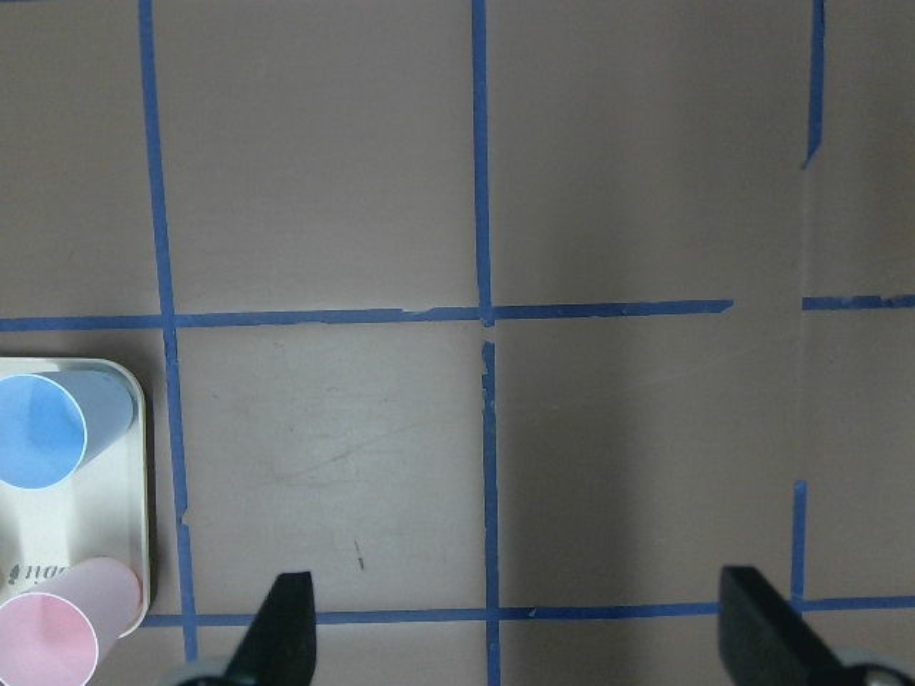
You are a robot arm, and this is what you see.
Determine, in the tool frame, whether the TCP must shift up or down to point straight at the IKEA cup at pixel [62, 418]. It's down in the gripper's frame.
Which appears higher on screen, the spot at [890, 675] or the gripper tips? The gripper tips are higher in the camera image.
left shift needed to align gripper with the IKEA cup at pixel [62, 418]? Yes
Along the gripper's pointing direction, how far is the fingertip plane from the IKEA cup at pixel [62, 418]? Looks like 32.4 cm.
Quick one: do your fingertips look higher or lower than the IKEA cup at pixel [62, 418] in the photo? In the photo, the fingertips appear lower than the IKEA cup at pixel [62, 418].
